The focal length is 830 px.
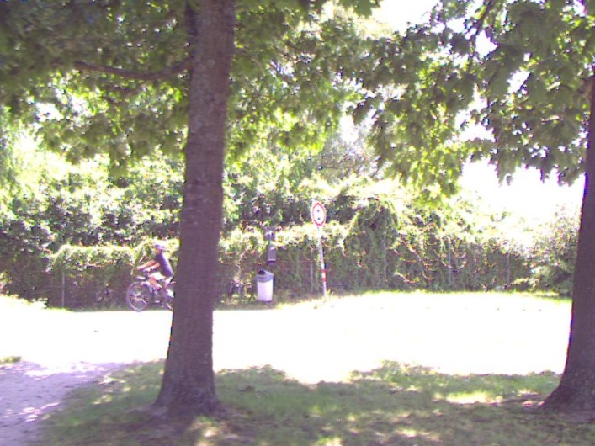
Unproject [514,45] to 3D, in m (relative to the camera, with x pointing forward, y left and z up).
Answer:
(7.08, -1.78, 1.41)

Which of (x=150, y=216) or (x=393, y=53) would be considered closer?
(x=393, y=53)

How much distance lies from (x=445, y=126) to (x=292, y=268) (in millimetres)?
11455

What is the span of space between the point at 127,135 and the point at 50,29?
3645 mm

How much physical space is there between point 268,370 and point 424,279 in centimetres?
1564

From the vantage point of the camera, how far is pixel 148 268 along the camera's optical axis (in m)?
21.8

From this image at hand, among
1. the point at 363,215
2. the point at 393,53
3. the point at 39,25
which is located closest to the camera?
the point at 39,25

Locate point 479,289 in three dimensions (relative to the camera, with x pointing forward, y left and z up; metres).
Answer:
(22.86, -4.86, -1.75)

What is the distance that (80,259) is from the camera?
22.1 metres

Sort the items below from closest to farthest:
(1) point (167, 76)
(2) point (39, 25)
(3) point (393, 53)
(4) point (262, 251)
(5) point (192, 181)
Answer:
1. (2) point (39, 25)
2. (5) point (192, 181)
3. (1) point (167, 76)
4. (3) point (393, 53)
5. (4) point (262, 251)

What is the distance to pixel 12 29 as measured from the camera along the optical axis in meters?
5.95

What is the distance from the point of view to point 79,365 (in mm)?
9502

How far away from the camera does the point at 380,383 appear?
851 centimetres

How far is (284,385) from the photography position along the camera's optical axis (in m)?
8.34

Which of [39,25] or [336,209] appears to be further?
[336,209]

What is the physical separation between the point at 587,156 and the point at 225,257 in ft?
47.9

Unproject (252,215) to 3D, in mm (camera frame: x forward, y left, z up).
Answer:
(24124, 1339, 226)

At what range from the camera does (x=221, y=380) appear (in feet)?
27.2

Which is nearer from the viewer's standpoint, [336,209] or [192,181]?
[192,181]

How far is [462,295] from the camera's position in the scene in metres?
20.5

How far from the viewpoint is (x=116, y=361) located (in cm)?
989

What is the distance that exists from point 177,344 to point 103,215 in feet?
59.2

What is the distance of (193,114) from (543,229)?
741 inches
